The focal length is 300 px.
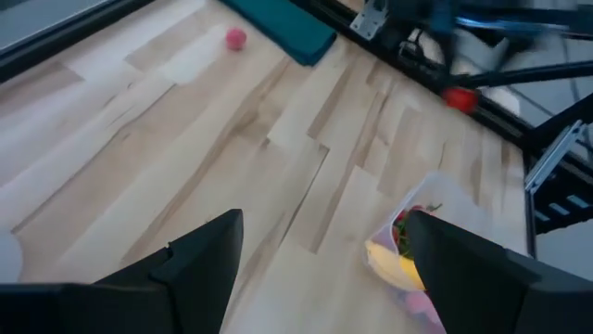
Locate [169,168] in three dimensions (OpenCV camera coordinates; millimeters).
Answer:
(-152, -2, 349)

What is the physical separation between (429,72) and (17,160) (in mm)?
650

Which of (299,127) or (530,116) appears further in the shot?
(530,116)

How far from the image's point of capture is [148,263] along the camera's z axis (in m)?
0.066

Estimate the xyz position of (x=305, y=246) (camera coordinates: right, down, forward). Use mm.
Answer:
(7, 91, 360)

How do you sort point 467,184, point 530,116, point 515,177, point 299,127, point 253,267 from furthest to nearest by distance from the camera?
point 530,116
point 515,177
point 467,184
point 299,127
point 253,267

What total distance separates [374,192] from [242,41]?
1.028 feet

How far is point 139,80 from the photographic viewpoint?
393 mm

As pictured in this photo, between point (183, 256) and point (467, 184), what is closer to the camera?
point (183, 256)

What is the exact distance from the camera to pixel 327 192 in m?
0.410

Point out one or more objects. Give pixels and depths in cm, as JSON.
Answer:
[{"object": "dark green rectangle", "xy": [277, 22], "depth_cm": 53.8}]

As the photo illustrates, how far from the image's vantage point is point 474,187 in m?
0.520

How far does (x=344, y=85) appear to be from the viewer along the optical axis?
1.744ft

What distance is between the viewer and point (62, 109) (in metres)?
0.339

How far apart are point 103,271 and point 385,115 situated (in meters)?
0.463

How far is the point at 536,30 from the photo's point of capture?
264mm

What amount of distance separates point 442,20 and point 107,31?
1.408 feet

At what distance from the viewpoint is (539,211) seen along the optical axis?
0.710 meters
